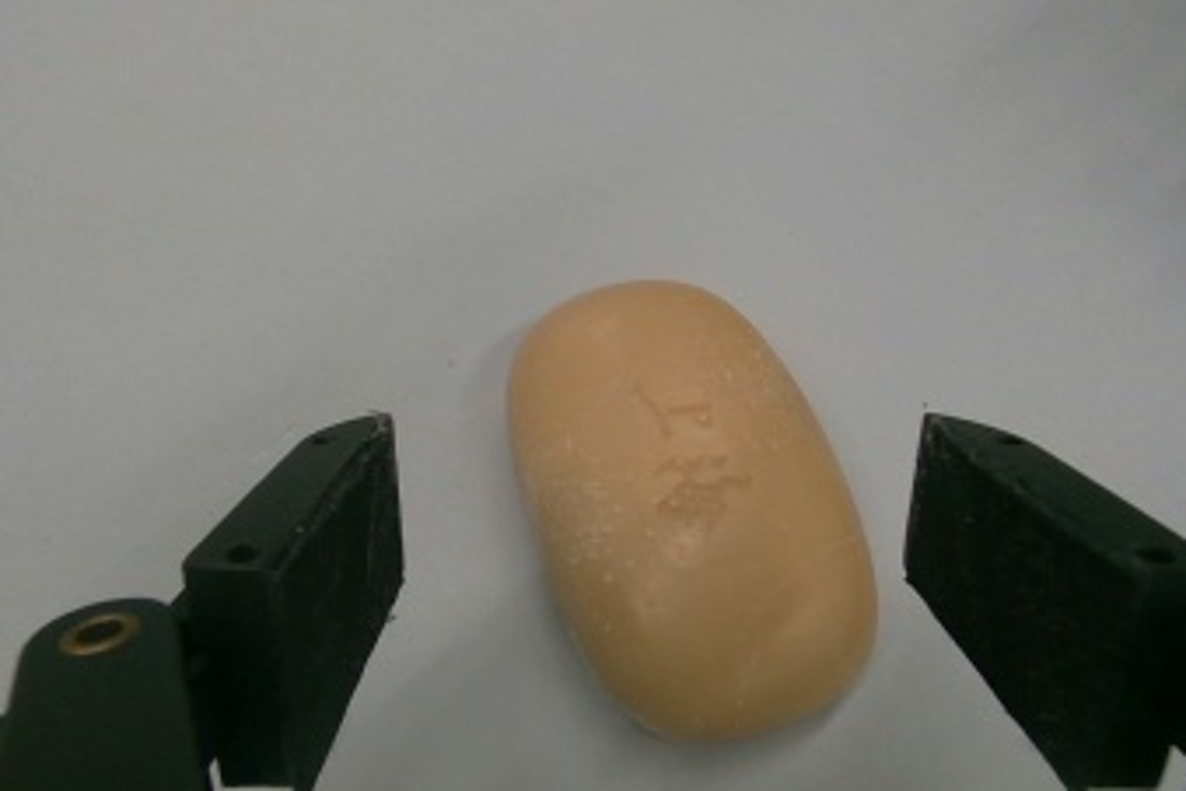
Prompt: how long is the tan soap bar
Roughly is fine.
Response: 9 centimetres.

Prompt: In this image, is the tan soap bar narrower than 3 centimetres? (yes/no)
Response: No.

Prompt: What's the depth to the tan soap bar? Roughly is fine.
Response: 13 centimetres.

